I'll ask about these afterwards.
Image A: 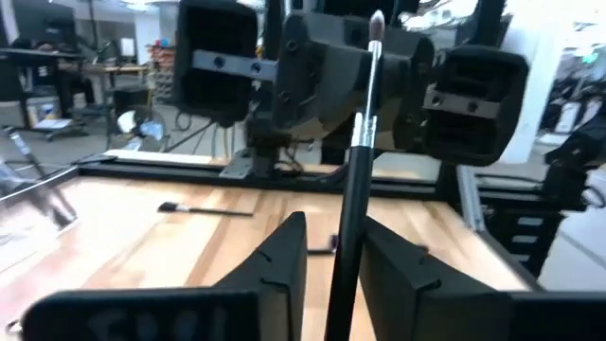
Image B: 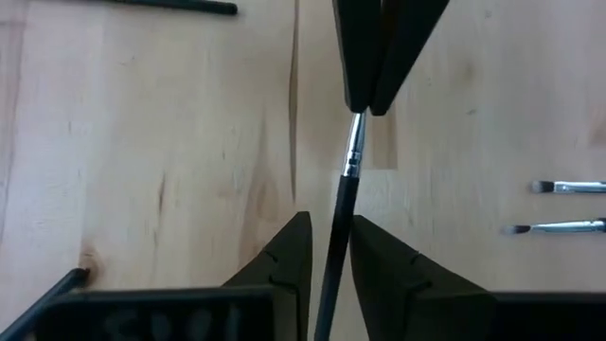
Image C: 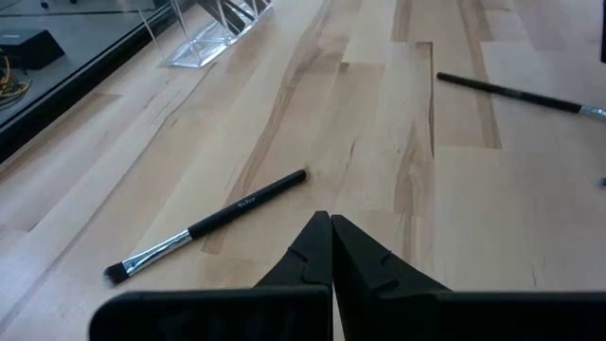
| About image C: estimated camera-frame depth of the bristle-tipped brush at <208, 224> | 191mm |
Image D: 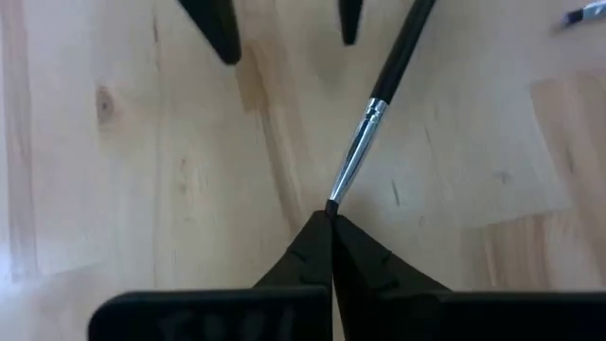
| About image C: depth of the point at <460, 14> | 346mm |
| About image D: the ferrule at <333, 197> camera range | 115mm |
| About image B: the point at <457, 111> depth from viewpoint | 136mm |
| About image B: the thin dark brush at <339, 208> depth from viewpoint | 99mm |
